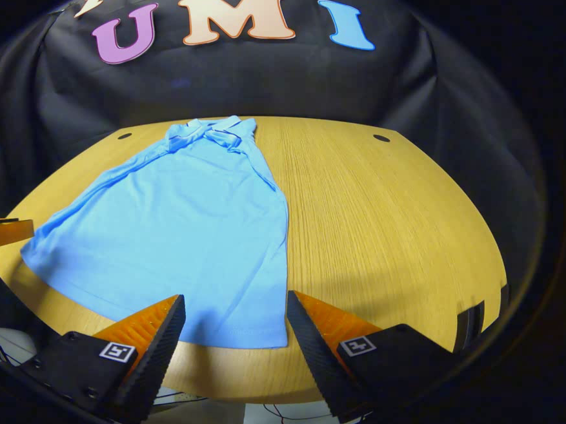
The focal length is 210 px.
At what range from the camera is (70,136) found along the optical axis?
46.4 centimetres

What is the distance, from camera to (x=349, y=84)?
1.873ft

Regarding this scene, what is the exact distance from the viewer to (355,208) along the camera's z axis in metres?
0.293

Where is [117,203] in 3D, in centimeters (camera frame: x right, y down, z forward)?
(-26.7, -1.6, 25.9)

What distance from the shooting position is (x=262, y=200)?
288 mm

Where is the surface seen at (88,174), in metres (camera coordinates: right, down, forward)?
(-0.462, -0.107, 0.328)

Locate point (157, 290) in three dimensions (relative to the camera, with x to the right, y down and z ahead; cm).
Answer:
(-12.4, 9.4, 17.0)

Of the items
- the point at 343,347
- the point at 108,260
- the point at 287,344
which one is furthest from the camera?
the point at 108,260

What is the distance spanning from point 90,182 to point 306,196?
0.454m

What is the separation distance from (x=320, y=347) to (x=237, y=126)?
57.1cm

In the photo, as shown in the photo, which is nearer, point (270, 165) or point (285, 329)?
point (285, 329)

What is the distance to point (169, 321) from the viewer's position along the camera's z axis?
0.093m

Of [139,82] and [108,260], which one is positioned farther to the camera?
[139,82]

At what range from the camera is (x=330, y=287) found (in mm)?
197

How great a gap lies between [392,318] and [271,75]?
2.429 feet

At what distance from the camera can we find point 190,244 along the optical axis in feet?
0.726

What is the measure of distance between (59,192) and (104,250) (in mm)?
330

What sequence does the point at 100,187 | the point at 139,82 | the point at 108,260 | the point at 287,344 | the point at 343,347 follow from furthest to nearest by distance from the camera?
the point at 139,82 → the point at 100,187 → the point at 108,260 → the point at 287,344 → the point at 343,347

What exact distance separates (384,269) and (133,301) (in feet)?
0.916

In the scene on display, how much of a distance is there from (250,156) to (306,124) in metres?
0.327

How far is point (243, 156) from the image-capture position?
1.262 feet

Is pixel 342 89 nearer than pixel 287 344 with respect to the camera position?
No

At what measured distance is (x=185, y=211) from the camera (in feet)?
0.855
